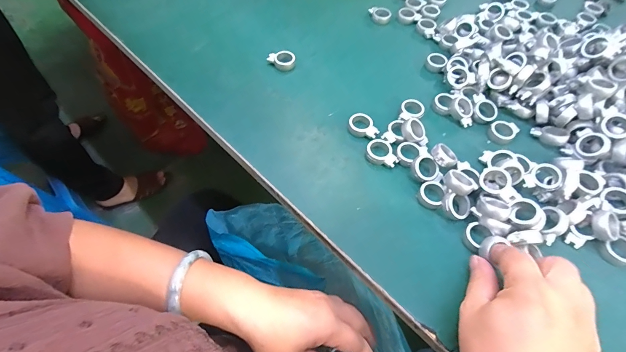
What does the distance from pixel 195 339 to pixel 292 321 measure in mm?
77

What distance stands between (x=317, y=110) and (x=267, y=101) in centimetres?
5.8

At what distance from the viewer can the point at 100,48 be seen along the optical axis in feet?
2.301

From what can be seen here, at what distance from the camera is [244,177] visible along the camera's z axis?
3.860ft

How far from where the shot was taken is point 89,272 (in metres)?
0.265

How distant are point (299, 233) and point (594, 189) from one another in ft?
1.099

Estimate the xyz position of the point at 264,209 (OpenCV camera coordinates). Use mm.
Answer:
(-66, 46, 440)

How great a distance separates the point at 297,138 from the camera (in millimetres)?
344

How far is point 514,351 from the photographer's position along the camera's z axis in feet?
0.614

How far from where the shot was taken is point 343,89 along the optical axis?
381 mm

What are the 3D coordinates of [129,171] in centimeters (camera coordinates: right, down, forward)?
(-65.2, -1.7, 114.5)

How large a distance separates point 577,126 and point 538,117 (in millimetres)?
36

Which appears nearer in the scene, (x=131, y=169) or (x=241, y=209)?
(x=241, y=209)

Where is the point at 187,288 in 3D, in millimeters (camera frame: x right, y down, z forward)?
(-105, 95, 270)

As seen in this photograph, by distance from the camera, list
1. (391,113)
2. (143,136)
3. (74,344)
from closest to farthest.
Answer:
1. (74,344)
2. (391,113)
3. (143,136)

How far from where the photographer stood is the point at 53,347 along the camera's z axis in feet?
0.540

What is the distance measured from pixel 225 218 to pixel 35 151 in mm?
654

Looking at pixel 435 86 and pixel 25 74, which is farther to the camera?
pixel 25 74

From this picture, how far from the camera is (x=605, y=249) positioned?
28.0 centimetres

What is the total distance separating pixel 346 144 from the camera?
34.2 centimetres

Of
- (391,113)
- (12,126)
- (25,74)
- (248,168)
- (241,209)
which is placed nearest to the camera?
(248,168)

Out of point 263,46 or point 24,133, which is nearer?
point 263,46

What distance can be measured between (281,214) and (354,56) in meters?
0.233
